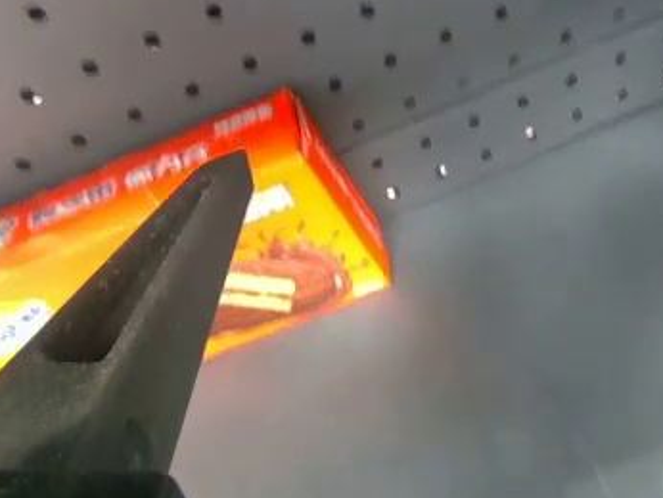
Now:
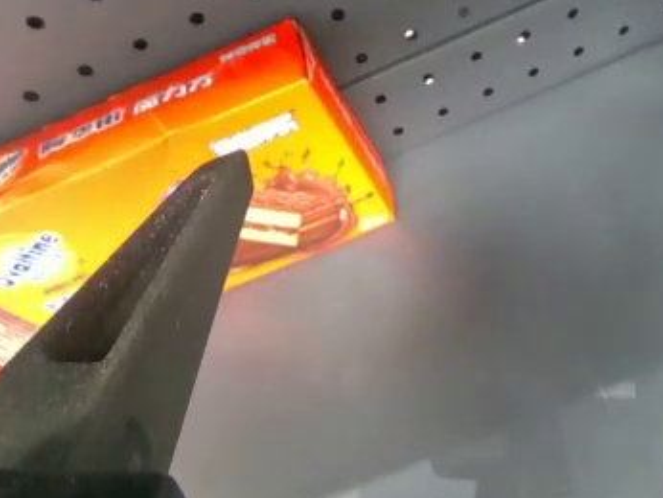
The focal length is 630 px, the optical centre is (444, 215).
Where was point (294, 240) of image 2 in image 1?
[287, 305]
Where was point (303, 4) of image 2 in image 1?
[300, 75]
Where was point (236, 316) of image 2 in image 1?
[223, 383]
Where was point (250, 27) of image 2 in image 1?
[245, 98]
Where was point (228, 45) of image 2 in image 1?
[223, 114]
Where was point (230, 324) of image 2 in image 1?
[221, 390]
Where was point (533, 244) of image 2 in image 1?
[530, 314]
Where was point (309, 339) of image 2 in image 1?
[301, 409]
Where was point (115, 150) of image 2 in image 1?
[107, 222]
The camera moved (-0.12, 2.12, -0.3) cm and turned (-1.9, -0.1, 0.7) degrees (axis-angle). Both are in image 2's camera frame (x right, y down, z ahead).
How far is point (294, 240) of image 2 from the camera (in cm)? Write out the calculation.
Same point in image 1: (287, 305)
Lens distortion: small
With the camera's turn undone = (287, 305) rotated by (1.9, 0.1, -0.7) degrees = (290, 286)
Disparity in y = 286 - 240 = 46 px
Pixels from centre = 286 - 215 = 71 px
Depth = (focal length * move down - pixels from centre * move ahead) / disparity = (630 * 2.12 - 71 * (-0.3)) / 46 = (1335.6 - (-21.3)) / 46 = 1356.9 / 46 = 29.5 cm
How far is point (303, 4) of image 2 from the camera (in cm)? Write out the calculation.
Same point in image 1: (300, 75)
Lens distortion: small
With the camera's turn undone = (300, 75) rotated by (1.9, 0.1, -0.7) degrees = (298, 55)
Disparity in y = 55 - 4 = 51 px
Pixels from centre = 55 - 215 = -160 px
Depth = (focal length * move down - pixels from centre * move ahead) / disparity = (630 * 2.12 - (-160) * (-0.3)) / 51 = (1335.6 - 48) / 51 = 1287.6 / 51 = 25.2 cm
